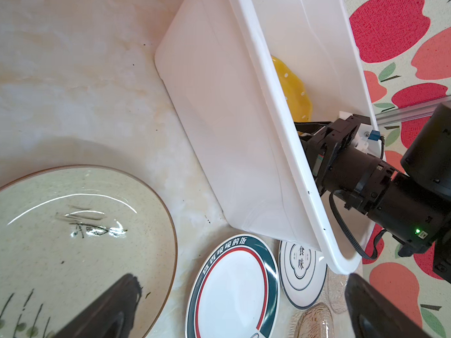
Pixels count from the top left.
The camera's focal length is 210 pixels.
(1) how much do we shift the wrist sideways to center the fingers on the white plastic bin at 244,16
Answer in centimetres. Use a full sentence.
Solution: The left/right gap between the gripper fingers and the white plastic bin measures 0.4 cm right.
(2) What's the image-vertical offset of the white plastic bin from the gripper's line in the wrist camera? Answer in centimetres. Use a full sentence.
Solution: The gripper's vertical error to the white plastic bin, expressed in its own frame, is 10.3 cm up.
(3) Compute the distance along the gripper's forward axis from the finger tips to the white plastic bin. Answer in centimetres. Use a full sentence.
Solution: Ignoring sideways offset, the white plastic bin is ahead of the fingertips along the gripper's pointing direction by 10.1 cm.
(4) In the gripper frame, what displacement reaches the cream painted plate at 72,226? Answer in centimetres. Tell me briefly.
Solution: Go 16.0 cm left, 5.8 cm down and 9.9 cm forward.
